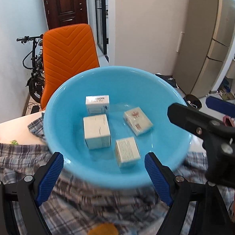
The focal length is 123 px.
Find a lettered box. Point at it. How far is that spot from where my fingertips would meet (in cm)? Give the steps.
Where the fingertips would meet: at (104, 152), depth ≈ 13.1 cm
Lettered box: at (97, 104), depth ≈ 28.6 cm
Ahead = object depth - fingertip depth = 28.6 - 13.1 = 15.5 cm
Right of the fingertips ≈ -1.6 cm
Down from the fingertips ≈ -7.1 cm
Total distance = √(ahead² + right² + down²) = √(15.5² + (-1.6)² + (-7.1)²) = 17.1 cm
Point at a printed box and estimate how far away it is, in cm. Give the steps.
Pixel: (127, 152)
Edge pixels: (122, 138), (129, 164)
Apparent span = √((129 - 122)² + (164 - 138)²) = 27 px
Physical span ≈ 5.5 cm
Depth = focal length × physical span / apparent span = 123 × 5.5 / 27 = 25.1 cm
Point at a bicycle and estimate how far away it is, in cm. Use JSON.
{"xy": [32, 66], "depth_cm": 116.2}
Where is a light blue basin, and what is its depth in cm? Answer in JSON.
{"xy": [64, 113], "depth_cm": 26.9}
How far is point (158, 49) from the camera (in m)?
1.274
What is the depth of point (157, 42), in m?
1.191
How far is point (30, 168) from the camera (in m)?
0.246
